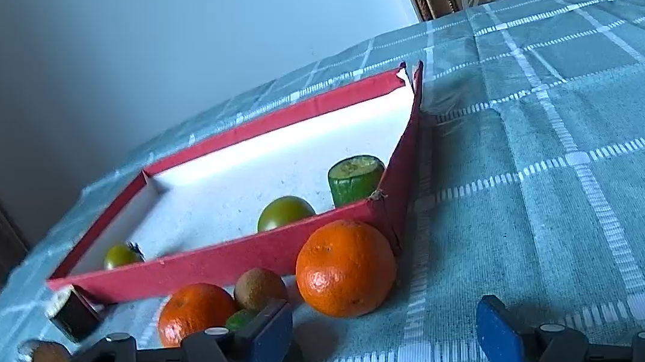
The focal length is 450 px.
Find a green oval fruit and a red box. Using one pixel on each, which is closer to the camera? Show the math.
Green oval fruit: at (281, 211), depth ≈ 24.6 cm
Red box: at (300, 135), depth ≈ 40.3 cm
Comparison: 24.6 < 40.3
Closer to the camera: green oval fruit
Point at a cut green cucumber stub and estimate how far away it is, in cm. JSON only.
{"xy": [354, 179], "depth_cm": 24.7}
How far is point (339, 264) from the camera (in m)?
0.185
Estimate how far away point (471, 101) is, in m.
0.344
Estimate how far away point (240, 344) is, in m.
0.095
